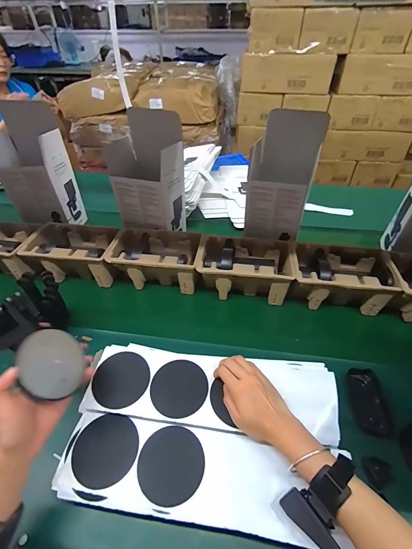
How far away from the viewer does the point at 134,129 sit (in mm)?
696

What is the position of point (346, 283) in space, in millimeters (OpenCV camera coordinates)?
(305, 19, 577)

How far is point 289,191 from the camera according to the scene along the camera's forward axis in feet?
2.20

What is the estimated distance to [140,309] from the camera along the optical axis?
69.7 cm

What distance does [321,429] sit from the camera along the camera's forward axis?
1.304 ft

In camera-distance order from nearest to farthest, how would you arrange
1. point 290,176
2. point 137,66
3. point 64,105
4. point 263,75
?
point 290,176 → point 263,75 → point 64,105 → point 137,66

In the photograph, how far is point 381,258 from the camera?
0.63m

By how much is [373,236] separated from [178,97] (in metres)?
1.44

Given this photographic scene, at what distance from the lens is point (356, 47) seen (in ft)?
4.42

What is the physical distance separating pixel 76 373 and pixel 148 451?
158 mm

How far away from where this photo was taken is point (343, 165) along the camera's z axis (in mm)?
1702

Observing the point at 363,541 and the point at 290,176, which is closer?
the point at 363,541

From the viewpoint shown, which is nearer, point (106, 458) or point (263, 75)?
point (106, 458)

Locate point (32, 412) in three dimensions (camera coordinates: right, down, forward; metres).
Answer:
(-0.221, 0.175, 0.338)

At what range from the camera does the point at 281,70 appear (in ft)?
4.77

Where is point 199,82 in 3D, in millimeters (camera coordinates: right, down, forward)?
(-39, -1210, 1682)

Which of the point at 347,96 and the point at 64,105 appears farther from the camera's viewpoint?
the point at 64,105

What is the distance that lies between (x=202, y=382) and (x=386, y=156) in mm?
1855

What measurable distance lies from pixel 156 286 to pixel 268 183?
39.6cm

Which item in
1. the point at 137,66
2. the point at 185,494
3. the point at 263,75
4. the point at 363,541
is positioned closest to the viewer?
the point at 363,541

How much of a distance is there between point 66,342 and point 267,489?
0.35 m

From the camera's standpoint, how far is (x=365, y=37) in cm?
131.6

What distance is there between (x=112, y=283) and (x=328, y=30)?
5.366 ft
